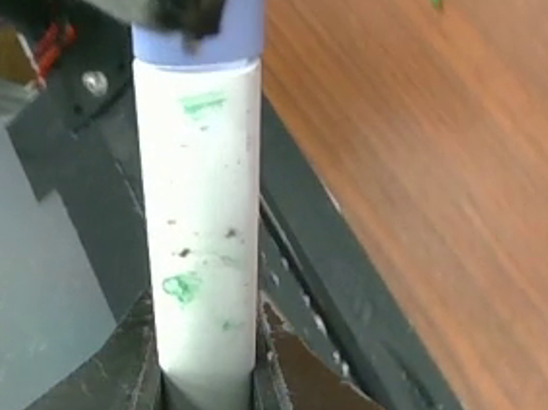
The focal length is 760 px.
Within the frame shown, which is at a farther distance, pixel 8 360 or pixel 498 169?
pixel 8 360

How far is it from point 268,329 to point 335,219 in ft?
0.889

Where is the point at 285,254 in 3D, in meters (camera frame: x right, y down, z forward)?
(0.005, 0.026, 0.396)

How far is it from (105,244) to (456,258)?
206mm

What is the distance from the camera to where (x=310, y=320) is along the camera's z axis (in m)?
0.383

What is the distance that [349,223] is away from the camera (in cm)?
38.2

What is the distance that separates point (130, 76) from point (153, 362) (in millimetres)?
371

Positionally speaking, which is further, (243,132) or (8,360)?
(8,360)

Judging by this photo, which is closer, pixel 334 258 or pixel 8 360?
pixel 334 258

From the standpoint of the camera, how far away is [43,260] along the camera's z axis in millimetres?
473

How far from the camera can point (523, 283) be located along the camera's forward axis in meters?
0.337

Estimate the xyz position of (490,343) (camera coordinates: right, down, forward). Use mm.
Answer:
(95, 61, 341)

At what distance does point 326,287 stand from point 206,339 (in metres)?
0.289

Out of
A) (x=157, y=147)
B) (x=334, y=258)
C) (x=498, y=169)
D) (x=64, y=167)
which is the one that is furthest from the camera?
(x=64, y=167)

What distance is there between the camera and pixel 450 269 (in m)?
0.354

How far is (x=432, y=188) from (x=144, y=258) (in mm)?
168

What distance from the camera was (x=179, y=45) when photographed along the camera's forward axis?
0.250ft

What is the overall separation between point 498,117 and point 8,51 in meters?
0.336

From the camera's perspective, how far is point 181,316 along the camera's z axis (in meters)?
0.095

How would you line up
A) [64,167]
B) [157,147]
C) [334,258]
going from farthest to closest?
[64,167]
[334,258]
[157,147]

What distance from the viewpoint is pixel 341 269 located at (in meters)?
0.380

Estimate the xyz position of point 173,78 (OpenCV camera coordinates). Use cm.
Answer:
(-1.0, -1.3, 7.8)

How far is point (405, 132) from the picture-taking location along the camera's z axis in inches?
14.69
